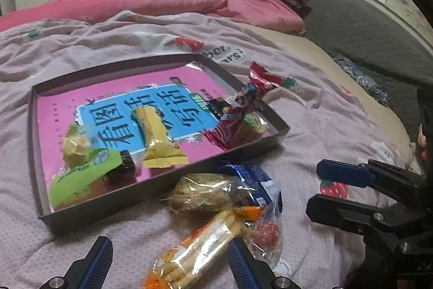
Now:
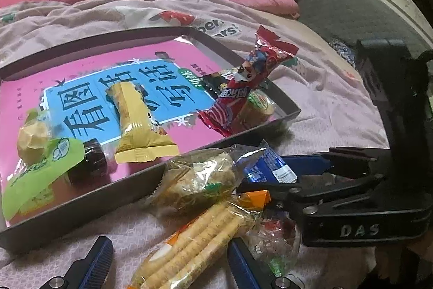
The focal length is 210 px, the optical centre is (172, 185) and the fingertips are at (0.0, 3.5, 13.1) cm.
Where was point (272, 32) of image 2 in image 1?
[262, 67]
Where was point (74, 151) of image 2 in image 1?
[113, 158]
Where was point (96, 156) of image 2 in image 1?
[127, 162]
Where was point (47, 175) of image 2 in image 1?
[89, 175]
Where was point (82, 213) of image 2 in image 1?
[113, 204]
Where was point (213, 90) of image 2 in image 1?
[217, 112]
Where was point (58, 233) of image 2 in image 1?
[94, 219]
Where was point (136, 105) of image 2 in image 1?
[157, 126]
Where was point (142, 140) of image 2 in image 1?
[162, 152]
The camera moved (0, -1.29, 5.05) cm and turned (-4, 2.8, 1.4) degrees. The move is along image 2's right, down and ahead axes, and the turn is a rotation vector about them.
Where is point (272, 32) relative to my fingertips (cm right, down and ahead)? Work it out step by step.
Same point in image 1: (262, 67)
Lens distortion: too large to triangulate
Depth by eye ≈ 12.1 cm
Right of the camera ≈ 8.1 cm
Down from the camera ≈ -12.3 cm
From the fingertips = (right, down, depth) - fingertips = (8.1, -12.3, 12.1) - (0.0, 3.5, 13.1) = (8.1, -15.8, -1.0) cm
Would the fingertips close on that exact spot? no
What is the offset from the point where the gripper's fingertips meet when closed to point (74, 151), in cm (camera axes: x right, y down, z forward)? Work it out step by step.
Same point in image 1: (113, 158)
Lens distortion: too large to triangulate
Depth by eye ≈ 11.5 cm
Right of the camera ≈ -5.8 cm
Down from the camera ≈ -2.0 cm
From the fingertips = (right, down, depth) - fingertips = (-5.8, -2.0, 11.5) - (0.0, 3.5, 13.1) = (-5.8, -5.5, -1.6) cm
Would the fingertips close on that exact spot? no
